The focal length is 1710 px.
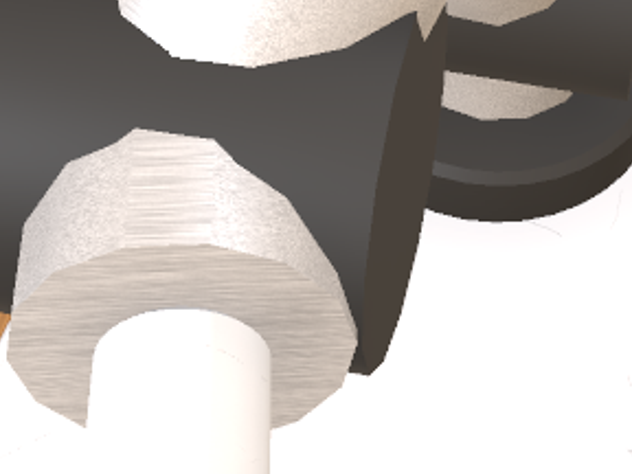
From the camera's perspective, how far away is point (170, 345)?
40.2 cm

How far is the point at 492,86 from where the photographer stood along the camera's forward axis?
67.5 cm

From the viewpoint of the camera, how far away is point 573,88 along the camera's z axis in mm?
649

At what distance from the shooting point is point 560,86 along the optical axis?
64.9cm
